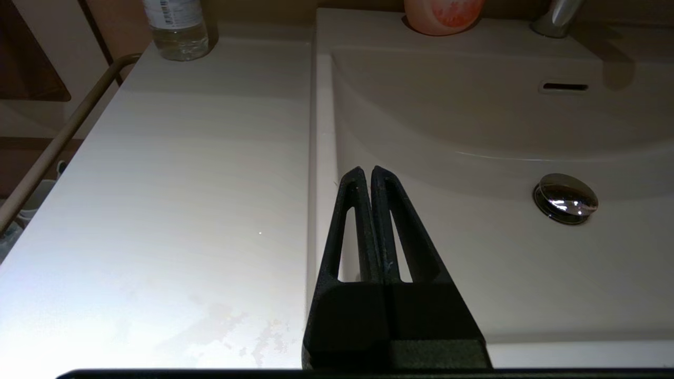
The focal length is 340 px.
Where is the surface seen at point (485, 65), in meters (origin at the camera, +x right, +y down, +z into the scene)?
(0.176, -0.152, 0.405)

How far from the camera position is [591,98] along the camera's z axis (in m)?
0.43

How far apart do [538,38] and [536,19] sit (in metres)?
0.03

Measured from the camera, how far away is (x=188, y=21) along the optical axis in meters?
0.41

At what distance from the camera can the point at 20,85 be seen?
51.8 cm

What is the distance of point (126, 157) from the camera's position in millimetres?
327

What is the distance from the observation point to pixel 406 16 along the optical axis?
1.376 feet

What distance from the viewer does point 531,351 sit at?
0.18 metres

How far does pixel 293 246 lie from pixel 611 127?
45.9 cm

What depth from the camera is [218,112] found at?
379mm

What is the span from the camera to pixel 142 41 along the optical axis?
19.72 inches

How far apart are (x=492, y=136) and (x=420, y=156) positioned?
0.11 m

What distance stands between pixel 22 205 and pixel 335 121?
32.7 centimetres

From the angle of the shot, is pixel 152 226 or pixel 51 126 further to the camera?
pixel 51 126

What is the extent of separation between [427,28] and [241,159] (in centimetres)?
27.0

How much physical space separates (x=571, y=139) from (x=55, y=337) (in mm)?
578

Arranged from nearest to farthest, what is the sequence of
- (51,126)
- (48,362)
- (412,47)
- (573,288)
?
(48,362), (573,288), (412,47), (51,126)

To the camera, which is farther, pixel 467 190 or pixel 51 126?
pixel 51 126

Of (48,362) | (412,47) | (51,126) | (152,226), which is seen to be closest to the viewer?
(48,362)

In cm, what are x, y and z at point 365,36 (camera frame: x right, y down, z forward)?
(3.4, -18.6, 40.4)

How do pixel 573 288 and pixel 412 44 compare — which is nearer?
pixel 573 288

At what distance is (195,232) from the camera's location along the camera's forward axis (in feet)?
0.92

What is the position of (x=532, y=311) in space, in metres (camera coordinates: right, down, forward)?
(0.185, 0.112, 0.322)
